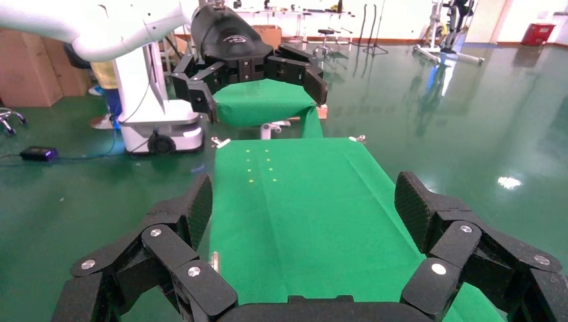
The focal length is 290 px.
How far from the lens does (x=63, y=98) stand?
9.003ft

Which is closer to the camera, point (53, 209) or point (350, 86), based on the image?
point (53, 209)

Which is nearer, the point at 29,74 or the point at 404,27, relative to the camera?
the point at 29,74

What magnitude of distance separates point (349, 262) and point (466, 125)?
2296mm

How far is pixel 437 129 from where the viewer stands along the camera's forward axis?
2365mm

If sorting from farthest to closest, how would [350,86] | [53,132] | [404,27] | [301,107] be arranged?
[404,27] → [350,86] → [53,132] → [301,107]

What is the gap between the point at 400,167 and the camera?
1.934 metres

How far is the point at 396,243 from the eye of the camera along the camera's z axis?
701 mm

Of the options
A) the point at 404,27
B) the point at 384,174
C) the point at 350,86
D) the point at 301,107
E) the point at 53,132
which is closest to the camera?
the point at 384,174

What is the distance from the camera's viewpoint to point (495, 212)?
5.203 ft

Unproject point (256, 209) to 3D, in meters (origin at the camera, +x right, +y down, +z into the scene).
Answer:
(-0.079, 0.123, 0.794)

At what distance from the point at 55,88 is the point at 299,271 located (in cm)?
304.2

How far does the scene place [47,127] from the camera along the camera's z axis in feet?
7.422

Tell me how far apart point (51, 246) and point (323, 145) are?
1285mm

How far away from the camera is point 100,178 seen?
1.713m

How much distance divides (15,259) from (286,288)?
1324 millimetres

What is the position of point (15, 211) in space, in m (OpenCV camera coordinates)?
(-1.379, 0.242, 1.477)

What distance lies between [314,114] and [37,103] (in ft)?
8.325

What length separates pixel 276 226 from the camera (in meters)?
0.742

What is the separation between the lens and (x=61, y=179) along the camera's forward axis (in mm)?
1706

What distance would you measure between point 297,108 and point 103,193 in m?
1.156

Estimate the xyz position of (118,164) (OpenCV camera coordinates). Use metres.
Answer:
(-1.060, -0.002, 1.835)

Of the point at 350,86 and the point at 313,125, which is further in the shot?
the point at 350,86
